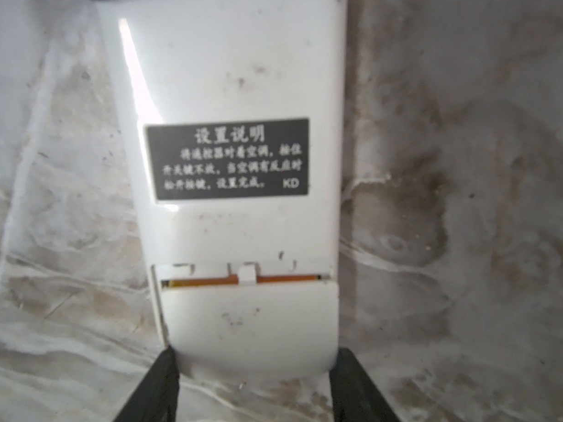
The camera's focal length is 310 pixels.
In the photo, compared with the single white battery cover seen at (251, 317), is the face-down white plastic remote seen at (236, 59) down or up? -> Up.
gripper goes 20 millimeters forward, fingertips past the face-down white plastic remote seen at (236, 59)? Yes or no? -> Yes.
